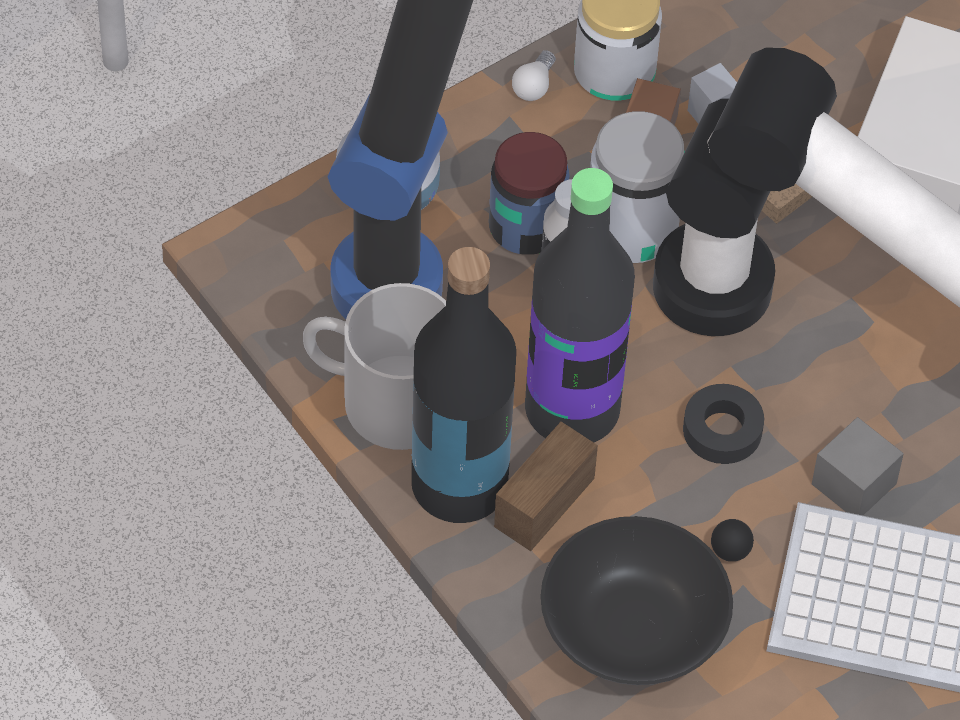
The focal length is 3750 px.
The camera's distance to the ball @ (732, 540) comes out to 2.88 m.
In camera coordinates, the block @ (545, 486) has a depth of 2.88 m.
Of the bulb @ (533, 77) and pixel (240, 369), the camera is closer to the bulb @ (533, 77).
Measured from the camera, pixel (502, 210) is 3.01 m away.
Pixel (542, 130) lies at a distance from the bulb @ (533, 77) of about 0.04 m.
Pixel (727, 151) has a depth from the camera of 2.82 m.
Measured from the camera, pixel (419, 223) is 2.94 m away.
